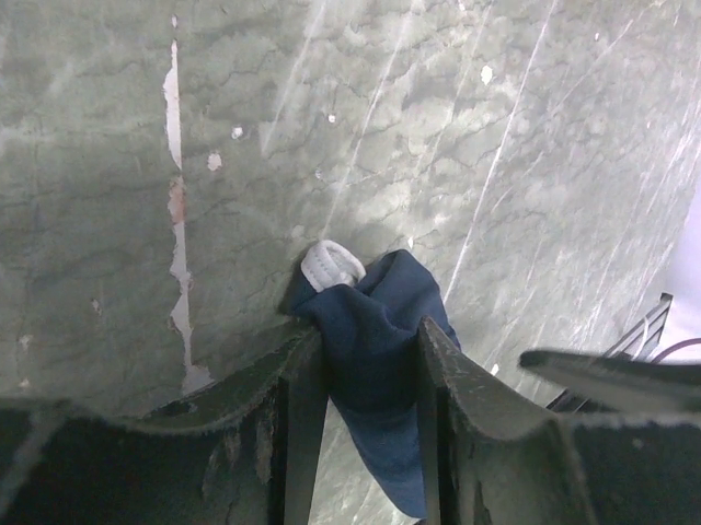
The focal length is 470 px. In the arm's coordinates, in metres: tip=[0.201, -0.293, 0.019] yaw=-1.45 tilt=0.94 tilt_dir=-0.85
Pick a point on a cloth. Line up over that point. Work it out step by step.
Cloth: pixel (367, 314)
Where the gripper would land: (343, 308)
Gap right in the image ≈ -0.009 m (measured in the arm's xy plane; from this camera angle, the point appears right of the landing spot)
Gap up in the image ≈ 0.010 m
Image right, in the arm's axes = (cos(yaw), sin(yaw)) = (cos(-1.45), sin(-1.45)) = (0.121, -0.993)
Image up, in the arm's axes = (-sin(yaw), cos(yaw)) = (0.993, 0.121)
Move = gap right * image right + gap up * image up = -0.009 * (0.121, -0.993) + 0.010 * (0.993, 0.121) = (0.009, 0.010) m
New position = tip + move = (0.201, -0.293) + (0.009, 0.010) = (0.210, -0.283) m
Length of the move = sqrt(0.009^2 + 0.010^2) = 0.013 m
Lined up to begin with (within 0.02 m)? 0.013 < 0.02, so yes
